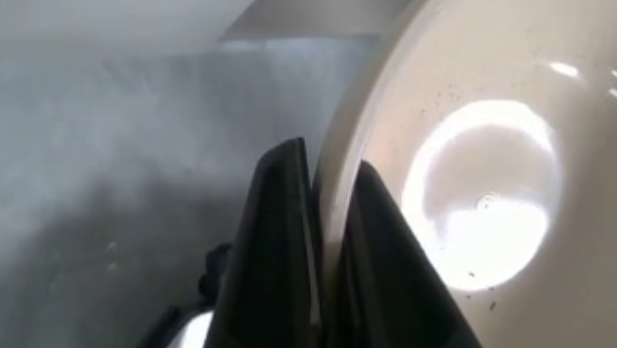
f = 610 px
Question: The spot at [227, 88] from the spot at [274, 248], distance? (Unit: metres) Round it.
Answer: 0.69m

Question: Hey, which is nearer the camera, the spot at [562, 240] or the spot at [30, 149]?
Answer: the spot at [562, 240]

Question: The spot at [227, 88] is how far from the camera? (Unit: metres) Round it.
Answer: 0.76m

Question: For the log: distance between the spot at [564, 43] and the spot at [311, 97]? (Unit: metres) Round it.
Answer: 0.67m

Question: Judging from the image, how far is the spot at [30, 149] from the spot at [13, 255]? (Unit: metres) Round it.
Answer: 0.12m

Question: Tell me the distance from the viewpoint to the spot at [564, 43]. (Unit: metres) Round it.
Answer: 0.16m

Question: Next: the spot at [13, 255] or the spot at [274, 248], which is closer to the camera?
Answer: the spot at [274, 248]

